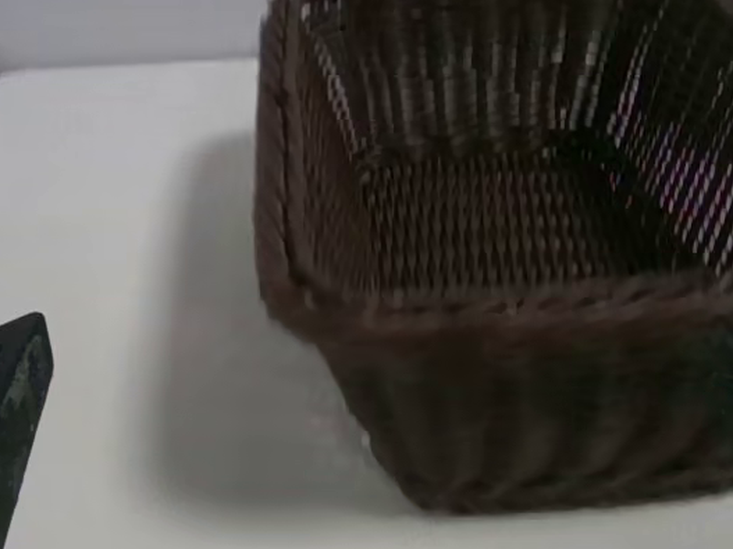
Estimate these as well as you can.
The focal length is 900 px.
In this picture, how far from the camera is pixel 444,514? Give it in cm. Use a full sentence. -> Seen from the camera, pixel 444,514 lies at a depth of 31.5 cm.
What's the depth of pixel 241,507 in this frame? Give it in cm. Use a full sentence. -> Pixel 241,507 is at a depth of 32.0 cm.
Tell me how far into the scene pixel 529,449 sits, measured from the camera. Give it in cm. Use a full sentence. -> From the lens, pixel 529,449 is about 27.9 cm away.
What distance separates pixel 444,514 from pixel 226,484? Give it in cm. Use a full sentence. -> The real-world distance between pixel 444,514 and pixel 226,484 is approximately 8.1 cm.
